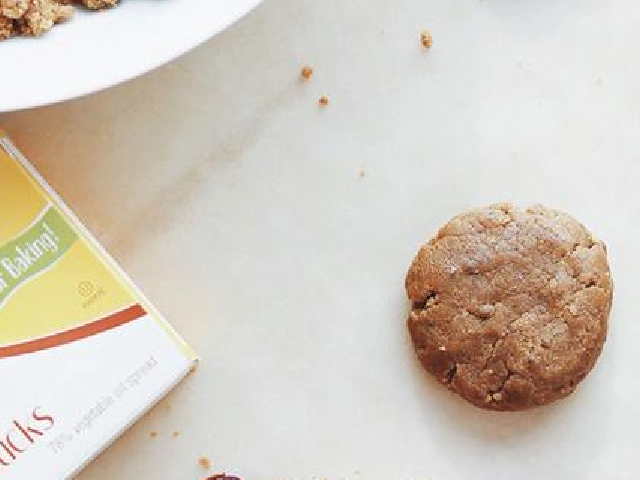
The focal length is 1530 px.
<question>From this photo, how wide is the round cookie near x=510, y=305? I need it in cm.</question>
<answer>approximately 5.5 cm</answer>
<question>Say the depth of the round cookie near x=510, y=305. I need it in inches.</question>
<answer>approximately 15.9 in</answer>
